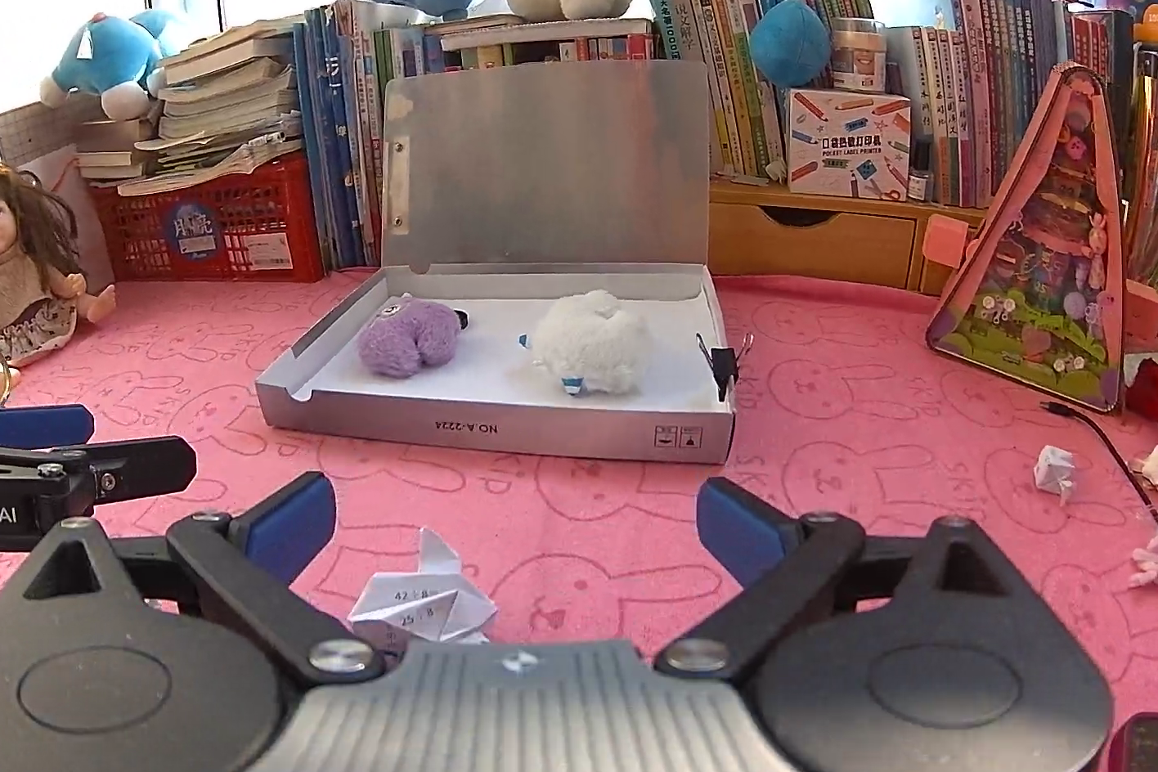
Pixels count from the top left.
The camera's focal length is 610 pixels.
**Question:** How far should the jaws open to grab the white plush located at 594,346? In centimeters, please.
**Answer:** around 8.2 cm

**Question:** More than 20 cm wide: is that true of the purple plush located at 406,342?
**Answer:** no

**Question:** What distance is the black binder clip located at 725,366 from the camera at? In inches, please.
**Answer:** around 14.0 in

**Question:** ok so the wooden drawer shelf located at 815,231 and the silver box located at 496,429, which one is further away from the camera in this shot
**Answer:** the wooden drawer shelf

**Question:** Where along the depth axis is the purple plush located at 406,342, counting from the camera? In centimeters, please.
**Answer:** around 43.6 cm

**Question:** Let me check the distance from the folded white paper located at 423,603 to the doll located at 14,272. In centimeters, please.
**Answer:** around 62.6 cm

